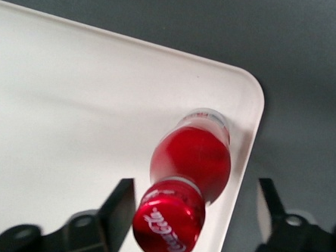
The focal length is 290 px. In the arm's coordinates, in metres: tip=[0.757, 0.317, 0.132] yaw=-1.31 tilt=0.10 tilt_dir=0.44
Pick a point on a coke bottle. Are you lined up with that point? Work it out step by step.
Coke bottle: at (191, 170)
Where the gripper would land: (192, 190)
Error right in the picture ≈ -0.002 m
Error up in the picture ≈ 0.007 m
Picture right, in the arm's axes = (cos(yaw), sin(yaw)) = (cos(-1.31), sin(-1.31)) = (0.258, -0.966)
Picture up, in the arm's axes = (-sin(yaw), cos(yaw)) = (0.966, 0.258)
Move = error right · picture right + error up · picture up = -0.002 · (0.258, -0.966) + 0.007 · (0.966, 0.258) = (0.006, 0.004) m
Target = tip + move = (0.757, 0.317) + (0.006, 0.004) = (0.763, 0.321) m
Distance to move = √(0.006² + 0.004²) = 0.007 m
Lined up (within 0.02 m)? 0.007 < 0.02, so yes
